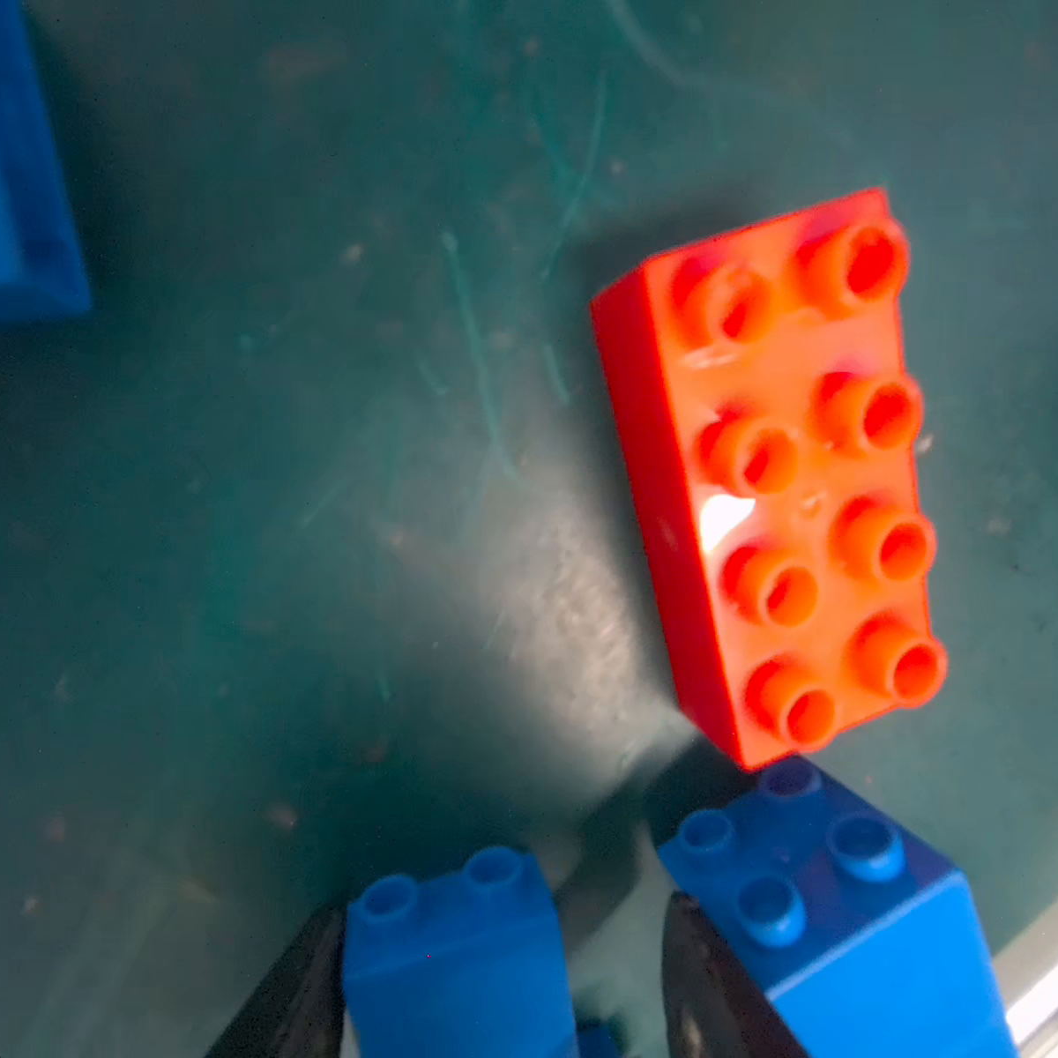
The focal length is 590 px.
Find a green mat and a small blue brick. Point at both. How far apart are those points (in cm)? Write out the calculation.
Green mat: pixel (219, 549), depth ≈ 8.3 cm
Small blue brick: pixel (457, 962), depth ≈ 8.2 cm
Offset across the image ≈ 6.3 cm
Depth offset = 8.3 - 8.2 = 0.1 cm
Straight-line distance = √(offset across the image² + depth offset²) = √(6.3² + 0.1²) = 6.3 cm
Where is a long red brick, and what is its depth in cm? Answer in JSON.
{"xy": [768, 477], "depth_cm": 7.7}
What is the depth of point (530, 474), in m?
0.089
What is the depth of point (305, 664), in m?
0.089
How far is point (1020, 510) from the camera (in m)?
0.108
